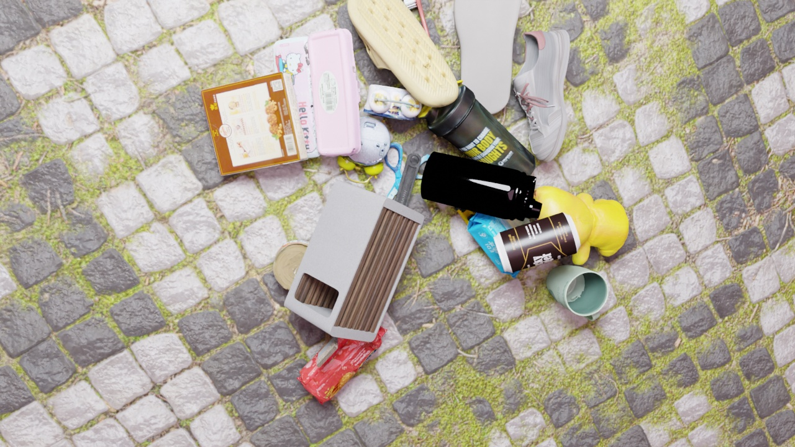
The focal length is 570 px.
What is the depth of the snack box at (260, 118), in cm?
93.0
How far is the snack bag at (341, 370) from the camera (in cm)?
101.0
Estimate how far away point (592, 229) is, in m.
0.985
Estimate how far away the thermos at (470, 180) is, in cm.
96.8
